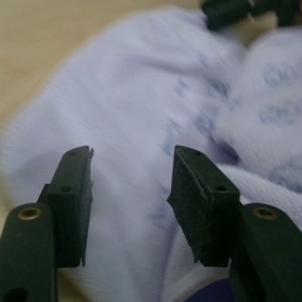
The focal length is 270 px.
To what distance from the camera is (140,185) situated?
143 millimetres

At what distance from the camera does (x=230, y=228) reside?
0.257 ft

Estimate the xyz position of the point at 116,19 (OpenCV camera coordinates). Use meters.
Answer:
(-0.032, -0.118, 0.243)

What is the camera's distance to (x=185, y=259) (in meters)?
0.097

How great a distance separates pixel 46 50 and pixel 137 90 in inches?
2.73

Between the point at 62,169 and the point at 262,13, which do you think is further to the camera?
the point at 262,13

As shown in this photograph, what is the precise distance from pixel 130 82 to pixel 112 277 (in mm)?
129

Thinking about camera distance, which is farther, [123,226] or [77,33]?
[77,33]

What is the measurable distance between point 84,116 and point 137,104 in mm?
41

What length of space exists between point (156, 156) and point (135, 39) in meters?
0.115

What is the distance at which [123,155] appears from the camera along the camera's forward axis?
154 millimetres

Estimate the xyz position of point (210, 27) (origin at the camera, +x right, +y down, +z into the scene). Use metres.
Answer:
(0.059, -0.126, 0.291)

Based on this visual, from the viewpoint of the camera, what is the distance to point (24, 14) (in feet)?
0.630

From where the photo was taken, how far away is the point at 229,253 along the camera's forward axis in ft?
0.262

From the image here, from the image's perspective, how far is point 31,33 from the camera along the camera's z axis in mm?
183

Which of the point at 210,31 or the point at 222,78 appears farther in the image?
the point at 210,31

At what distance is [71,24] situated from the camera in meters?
0.209
